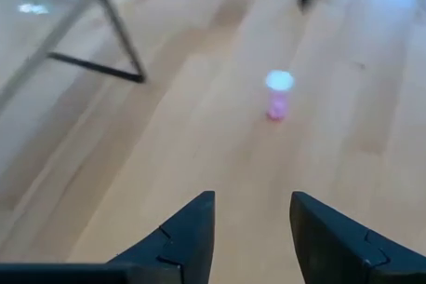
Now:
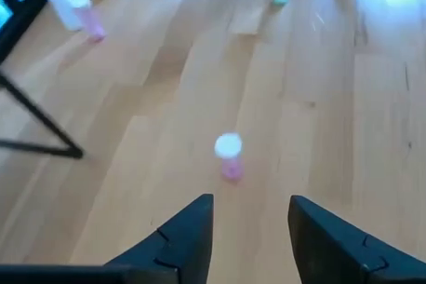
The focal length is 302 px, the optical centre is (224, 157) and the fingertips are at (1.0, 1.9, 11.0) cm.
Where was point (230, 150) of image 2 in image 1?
[281, 84]
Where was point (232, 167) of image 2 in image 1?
[278, 107]
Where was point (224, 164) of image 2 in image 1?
[271, 103]
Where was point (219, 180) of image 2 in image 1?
[262, 118]
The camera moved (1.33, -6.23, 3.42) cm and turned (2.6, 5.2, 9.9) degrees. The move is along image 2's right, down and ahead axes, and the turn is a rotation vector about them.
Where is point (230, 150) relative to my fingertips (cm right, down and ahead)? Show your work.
Match in image 1: (281, 84)
Lens distortion: small
With the camera's turn undone = (281, 84) rotated by (-2.6, -5.2, -9.9) degrees = (241, 93)
Parallax in y = 93 - 150 = -57 px
Pixels from centre = 93 - 157 = -64 px
Depth = (focal length × move down - pixels from centre × move ahead) / parallax = (302 × (-6.23) - (-64) × 3.42) / (-57) = (-1881.46 - (-218.88)) / (-57) = -1662.58 / (-57) = 29.2 cm
Right of the camera = (x - centre x) × depth / focal length = (230 - 224) × 29.2 / 302 = 0.6 cm
Down from the camera = (y - centre y) × depth / focal length = (150 - 157) × 29.2 / 302 = -0.7 cm
From the fingertips = (right, down, depth) - fingertips = (0.6, -0.7, 29.2) - (1.0, 1.9, 11.0) = (-0.4, -2.6, 18.2) cm
If I closed now, would that point be between the fingertips? no
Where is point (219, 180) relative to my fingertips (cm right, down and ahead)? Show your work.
Match in image 1: (262, 118)
Lens distortion: small
With the camera's turn undone = (262, 118) rotated by (-2.6, -5.2, -9.9) degrees = (228, 128)
Parallax in y = 128 - 180 = -52 px
Pixels from centre = 128 - 157 = -29 px
Depth = (focal length × move down - pixels from centre × move ahead) / parallax = (302 × (-6.23) - (-29) × 3.42) / (-52) = (-1881.46 - (-99.18)) / (-52) = -1782.28 / (-52) = 34.3 cm
Right of the camera ≈ -0.7 cm
Down from the camera ≈ 2.5 cm
From the fingertips = (right, down, depth) - fingertips = (-0.7, 2.5, 34.3) - (1.0, 1.9, 11.0) = (-1.7, 0.6, 23.3) cm
If I closed now, would that point be between the fingertips? no
